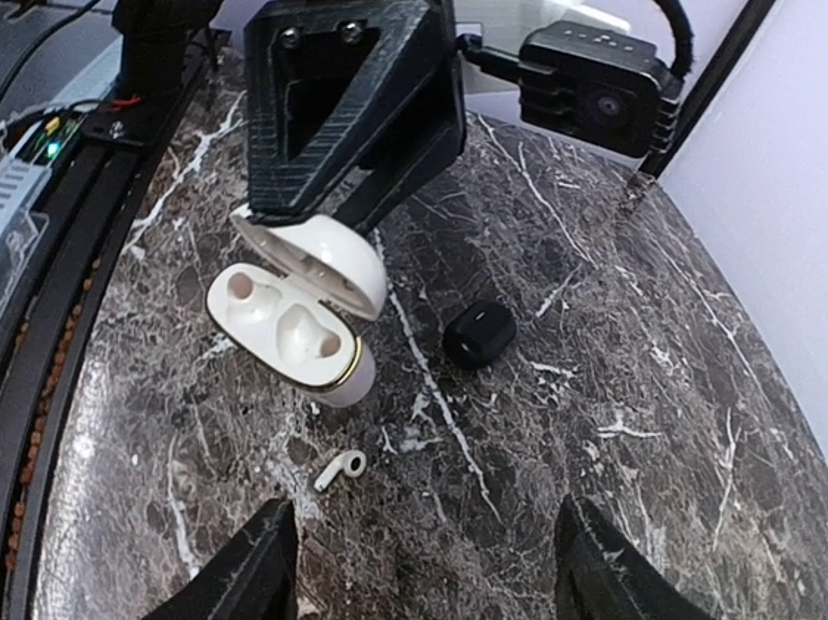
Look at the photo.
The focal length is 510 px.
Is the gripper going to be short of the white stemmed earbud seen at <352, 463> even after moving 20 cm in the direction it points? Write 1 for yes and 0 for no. 0
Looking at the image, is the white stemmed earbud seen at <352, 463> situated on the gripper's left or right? left
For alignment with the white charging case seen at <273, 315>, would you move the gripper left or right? left
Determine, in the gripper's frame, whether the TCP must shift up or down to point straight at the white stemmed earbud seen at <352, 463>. down
